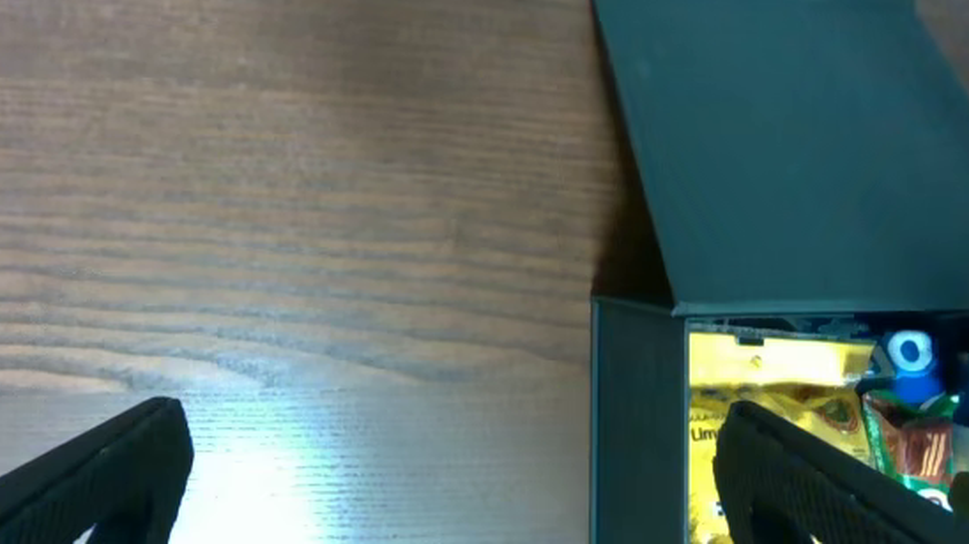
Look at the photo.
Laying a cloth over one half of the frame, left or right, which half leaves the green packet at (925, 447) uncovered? left
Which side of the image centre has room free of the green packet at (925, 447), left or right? left
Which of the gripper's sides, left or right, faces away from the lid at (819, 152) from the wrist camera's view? left
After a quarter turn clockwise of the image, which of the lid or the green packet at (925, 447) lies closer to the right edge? the lid
